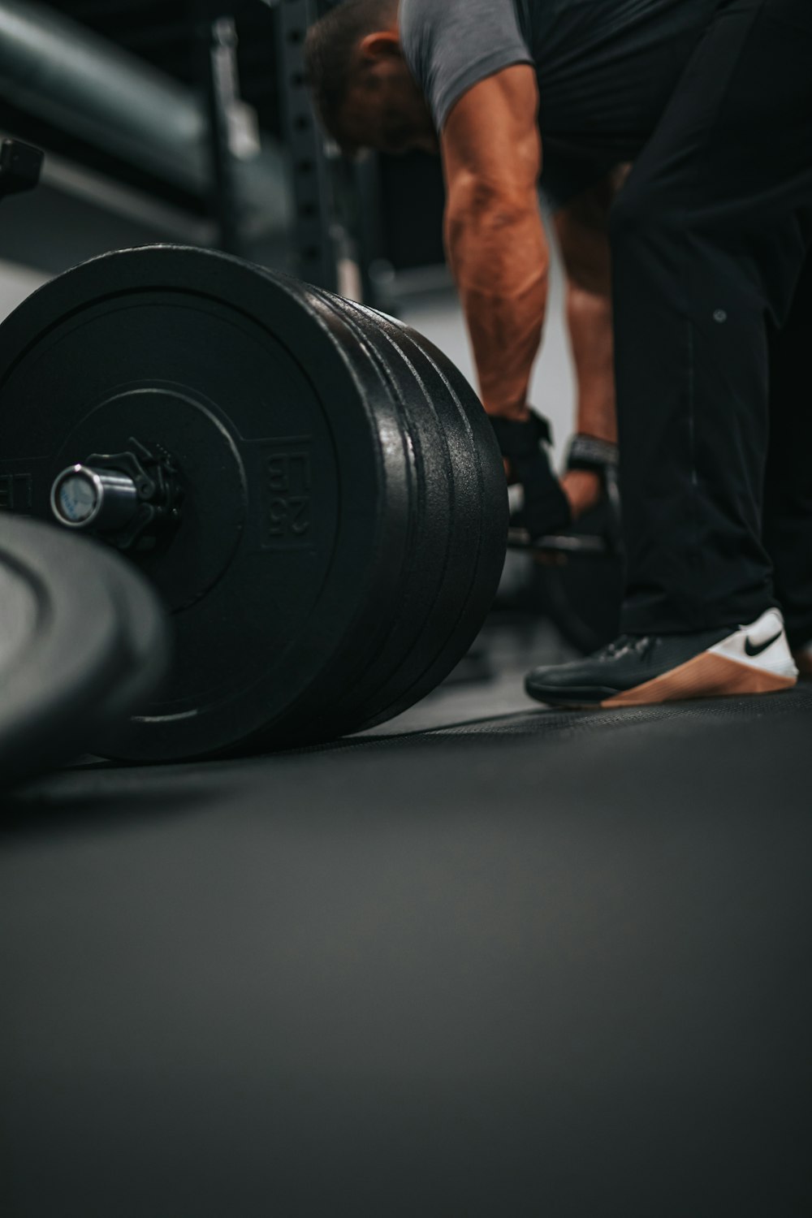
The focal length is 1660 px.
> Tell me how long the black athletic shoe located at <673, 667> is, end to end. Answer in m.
about 0.29m
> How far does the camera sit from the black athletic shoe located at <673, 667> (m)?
about 1.80m
